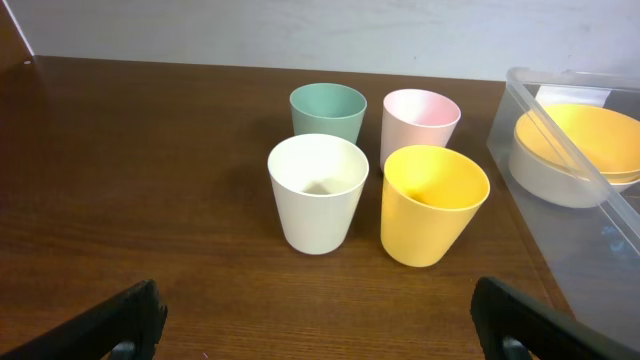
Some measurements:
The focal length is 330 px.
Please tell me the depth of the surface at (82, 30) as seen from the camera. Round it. It's 58 centimetres away.
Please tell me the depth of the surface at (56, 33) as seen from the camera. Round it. It's 59 centimetres away.
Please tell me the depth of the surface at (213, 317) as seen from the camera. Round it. It's 24 centimetres away.
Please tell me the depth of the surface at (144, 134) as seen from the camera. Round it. It's 42 centimetres away.
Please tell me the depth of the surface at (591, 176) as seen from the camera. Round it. It's 24 centimetres away.
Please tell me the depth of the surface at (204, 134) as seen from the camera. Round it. It's 43 centimetres away.
